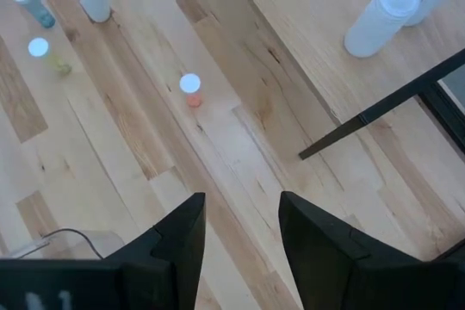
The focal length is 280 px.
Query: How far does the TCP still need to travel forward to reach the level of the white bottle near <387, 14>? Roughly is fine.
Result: 140 mm
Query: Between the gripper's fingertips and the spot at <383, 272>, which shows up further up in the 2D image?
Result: the gripper's fingertips
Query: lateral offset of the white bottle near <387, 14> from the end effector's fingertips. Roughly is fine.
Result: 119 mm to the right
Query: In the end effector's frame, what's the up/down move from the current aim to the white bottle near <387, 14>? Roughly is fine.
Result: 83 mm up
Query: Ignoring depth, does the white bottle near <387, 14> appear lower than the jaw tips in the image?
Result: no
